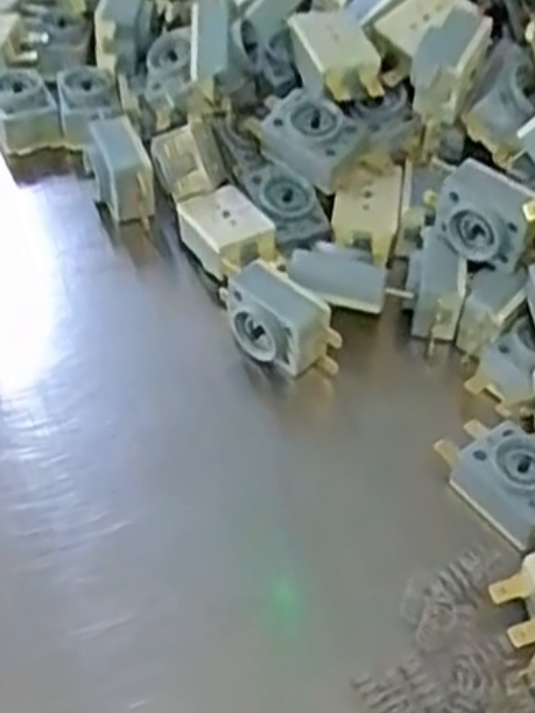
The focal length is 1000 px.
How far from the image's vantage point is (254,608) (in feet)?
1.017

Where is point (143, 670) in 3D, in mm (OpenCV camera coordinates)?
(-37, 94, 294)

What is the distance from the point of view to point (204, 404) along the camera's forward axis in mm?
373

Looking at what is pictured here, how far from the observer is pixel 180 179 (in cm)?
41.9

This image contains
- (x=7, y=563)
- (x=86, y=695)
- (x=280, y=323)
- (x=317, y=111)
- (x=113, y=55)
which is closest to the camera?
(x=86, y=695)

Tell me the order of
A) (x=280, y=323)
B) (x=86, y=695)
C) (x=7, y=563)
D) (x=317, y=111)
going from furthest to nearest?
(x=317, y=111), (x=280, y=323), (x=7, y=563), (x=86, y=695)

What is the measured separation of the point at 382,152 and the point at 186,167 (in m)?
0.086

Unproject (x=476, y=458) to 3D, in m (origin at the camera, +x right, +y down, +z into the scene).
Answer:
(0.071, 0.035, 0.338)

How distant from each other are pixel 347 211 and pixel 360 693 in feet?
0.700

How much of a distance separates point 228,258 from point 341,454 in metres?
0.092

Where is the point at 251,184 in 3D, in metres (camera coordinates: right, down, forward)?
(-0.006, -0.070, 0.423)

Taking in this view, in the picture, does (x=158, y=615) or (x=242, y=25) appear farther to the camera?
(x=242, y=25)

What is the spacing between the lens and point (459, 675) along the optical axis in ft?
0.954

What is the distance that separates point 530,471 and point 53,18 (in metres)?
0.354

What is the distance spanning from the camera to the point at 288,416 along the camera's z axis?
37.5 cm

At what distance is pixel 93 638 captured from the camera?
0.302 m

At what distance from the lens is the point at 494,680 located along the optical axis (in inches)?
11.37

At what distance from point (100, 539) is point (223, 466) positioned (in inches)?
2.07

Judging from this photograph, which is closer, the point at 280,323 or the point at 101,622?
the point at 101,622

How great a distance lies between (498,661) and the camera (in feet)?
0.963

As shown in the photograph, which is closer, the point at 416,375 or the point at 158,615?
the point at 158,615

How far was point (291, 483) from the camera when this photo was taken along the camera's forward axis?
35.2 centimetres

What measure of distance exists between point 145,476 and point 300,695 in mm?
97
